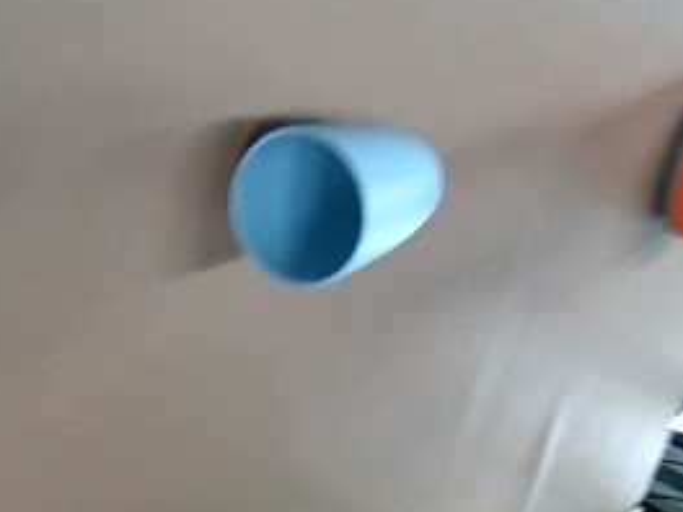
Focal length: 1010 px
**Question:** The cup located at column 322, row 197 less wide than 9 centimeters? (Y/N)
**Answer:** Y

**Question:** What's the z-distance of the cup located at column 322, row 197 from the camera?
**Answer:** 50.7 centimeters

